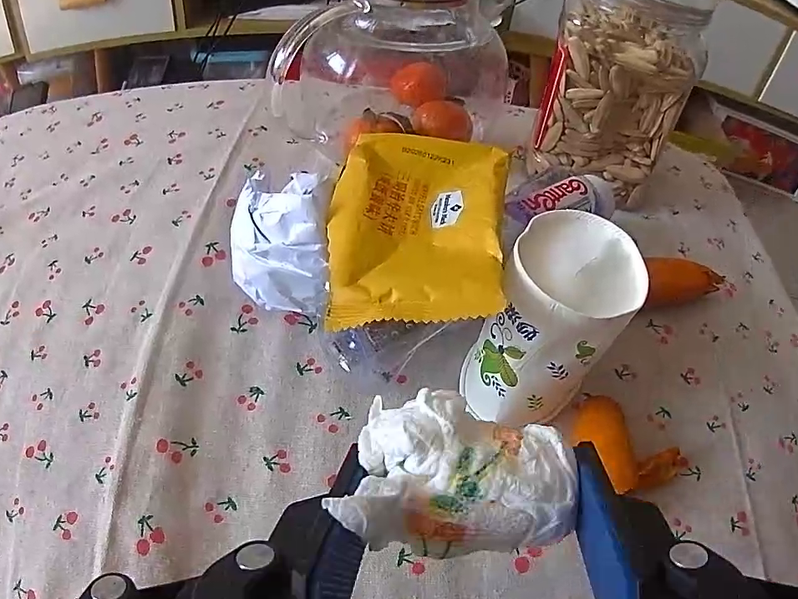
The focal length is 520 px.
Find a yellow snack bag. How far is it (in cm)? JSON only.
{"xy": [415, 207], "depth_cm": 20.8}
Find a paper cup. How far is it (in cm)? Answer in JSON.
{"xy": [573, 282], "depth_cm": 18.5}
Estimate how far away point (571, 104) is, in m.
0.28
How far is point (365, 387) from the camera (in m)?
0.23
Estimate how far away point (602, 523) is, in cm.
8.8
